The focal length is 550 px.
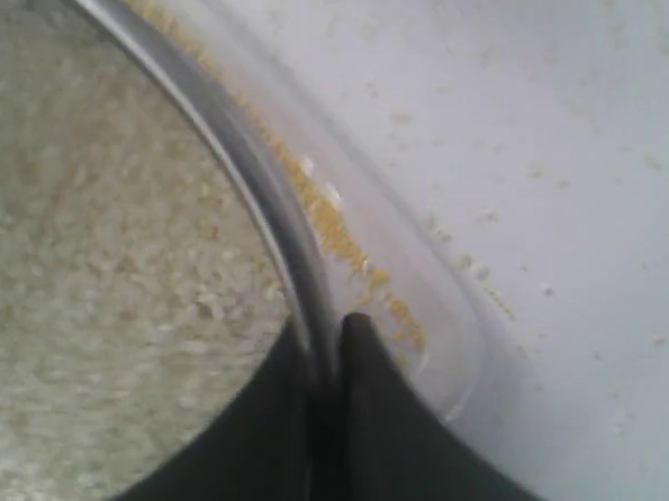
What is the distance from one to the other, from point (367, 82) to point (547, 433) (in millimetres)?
123

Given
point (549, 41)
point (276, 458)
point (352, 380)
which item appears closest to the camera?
point (276, 458)

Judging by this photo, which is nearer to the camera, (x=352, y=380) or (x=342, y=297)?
(x=352, y=380)

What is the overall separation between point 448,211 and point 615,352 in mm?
67

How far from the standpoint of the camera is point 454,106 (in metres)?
0.169

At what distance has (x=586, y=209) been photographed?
169 millimetres

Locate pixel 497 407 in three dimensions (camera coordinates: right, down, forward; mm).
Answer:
(51, 49, 178)

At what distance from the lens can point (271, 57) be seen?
0.570 feet

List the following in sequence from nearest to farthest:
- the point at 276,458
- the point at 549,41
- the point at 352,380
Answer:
the point at 276,458, the point at 352,380, the point at 549,41

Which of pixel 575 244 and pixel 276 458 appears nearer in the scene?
pixel 276 458

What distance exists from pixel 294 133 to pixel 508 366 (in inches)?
3.94

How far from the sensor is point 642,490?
0.579 ft

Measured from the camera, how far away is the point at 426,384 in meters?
0.179

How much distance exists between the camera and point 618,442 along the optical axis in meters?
0.176

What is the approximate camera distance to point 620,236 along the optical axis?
169 millimetres

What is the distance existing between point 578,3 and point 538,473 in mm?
145

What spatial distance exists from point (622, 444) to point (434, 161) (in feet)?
0.345

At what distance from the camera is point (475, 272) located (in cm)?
17.4

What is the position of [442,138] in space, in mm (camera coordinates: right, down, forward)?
(34, -35, 171)

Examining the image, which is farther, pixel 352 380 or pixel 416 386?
pixel 416 386

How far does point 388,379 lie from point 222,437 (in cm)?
3.1

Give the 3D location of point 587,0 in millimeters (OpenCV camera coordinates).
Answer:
(75, -74, 163)

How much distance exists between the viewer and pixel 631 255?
16.9 centimetres
